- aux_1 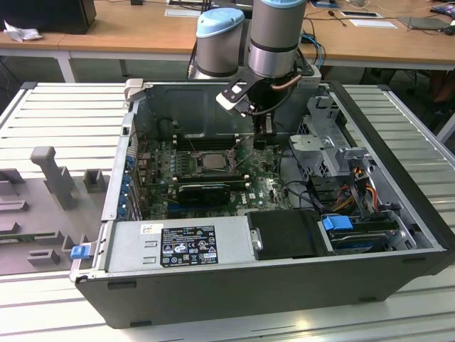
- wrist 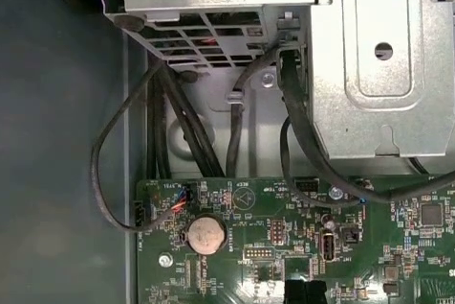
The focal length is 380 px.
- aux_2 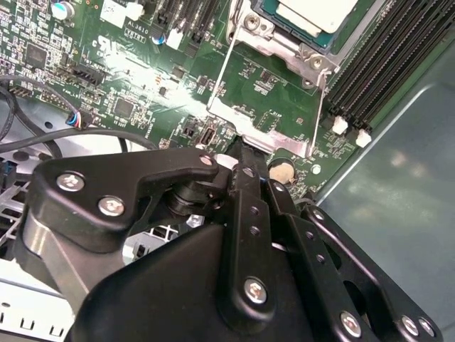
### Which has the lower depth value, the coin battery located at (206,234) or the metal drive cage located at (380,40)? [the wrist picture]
metal drive cage

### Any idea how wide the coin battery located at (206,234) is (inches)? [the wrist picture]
0.8

